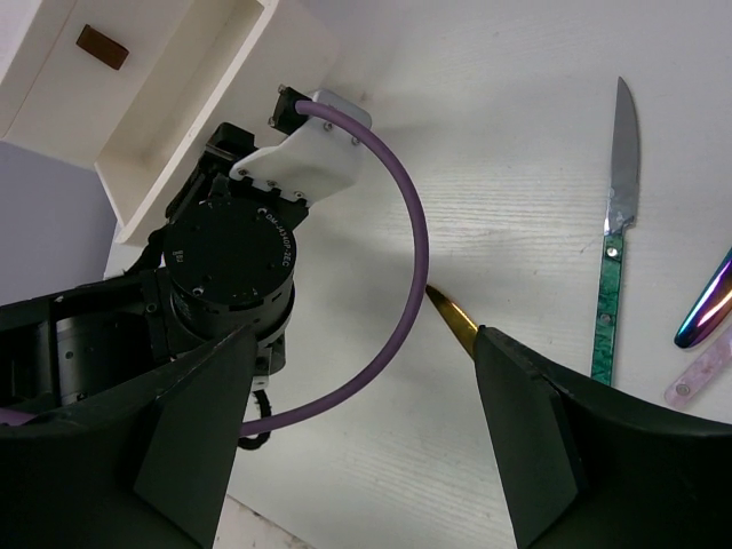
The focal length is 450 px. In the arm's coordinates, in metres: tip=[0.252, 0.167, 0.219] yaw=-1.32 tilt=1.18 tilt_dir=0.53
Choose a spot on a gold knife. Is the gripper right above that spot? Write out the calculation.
Gold knife: at (453, 315)
Spot straight below the gripper: (538, 361)
Offset right in the picture ≈ -0.063 m
Offset up in the picture ≈ 0.039 m
Picture right, in the arm's axes = (cos(yaw), sin(yaw)) = (cos(-1.32), sin(-1.32)) = (0.248, -0.969)
Picture up, in the arm's axes = (-sin(yaw), cos(yaw)) = (0.969, 0.248)
Move = offset right · picture right + offset up · picture up = -0.063 · (0.248, -0.969) + 0.039 · (0.969, 0.248) = (0.022, 0.071) m
Goal = tip + move = (0.252, 0.167) + (0.022, 0.071) = (0.274, 0.238) m
Distance to move = √(0.022² + 0.071²) = 0.074 m
Lined up (within 0.02 m)? 0.074 ≥ 0.02, so no
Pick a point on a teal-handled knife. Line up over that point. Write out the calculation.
Teal-handled knife: at (626, 140)
Spot straight below the gripper: (538, 361)
Offset right in the picture ≈ 0.075 m
Offset up in the picture ≈ 0.152 m
Picture right, in the arm's axes = (cos(yaw), sin(yaw)) = (cos(-1.32), sin(-1.32)) = (0.248, -0.969)
Picture up, in the arm's axes = (-sin(yaw), cos(yaw)) = (0.969, 0.248)
Move = offset right · picture right + offset up · picture up = 0.075 · (0.248, -0.969) + 0.152 · (0.969, 0.248) = (0.166, -0.035) m
Goal = tip + move = (0.252, 0.167) + (0.166, -0.035) = (0.418, 0.132) m
Distance to move = √(0.166² + (-0.035)²) = 0.170 m
Already lined up (within 0.02 m)? 0.170 ≥ 0.02, so no
